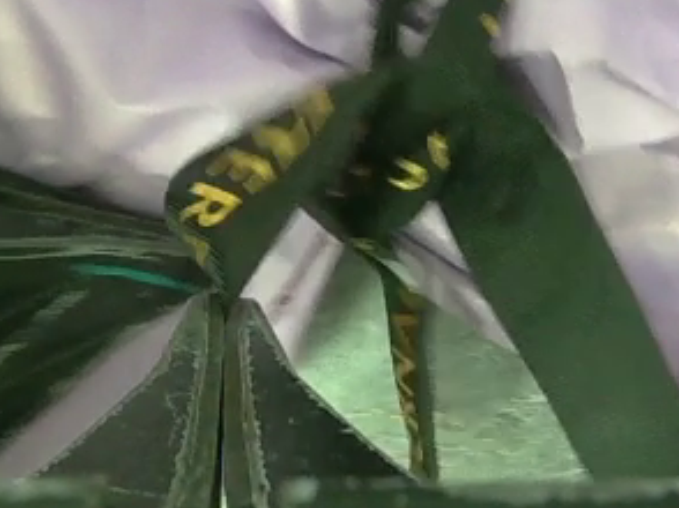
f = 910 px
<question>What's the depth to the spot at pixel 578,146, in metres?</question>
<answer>0.162</answer>
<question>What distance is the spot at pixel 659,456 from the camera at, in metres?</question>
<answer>0.181</answer>
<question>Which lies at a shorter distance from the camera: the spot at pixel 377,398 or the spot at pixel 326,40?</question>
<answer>spot at pixel 326,40</answer>
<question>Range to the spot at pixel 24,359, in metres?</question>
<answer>0.188</answer>
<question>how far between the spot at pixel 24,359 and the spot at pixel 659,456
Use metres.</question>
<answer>0.128</answer>
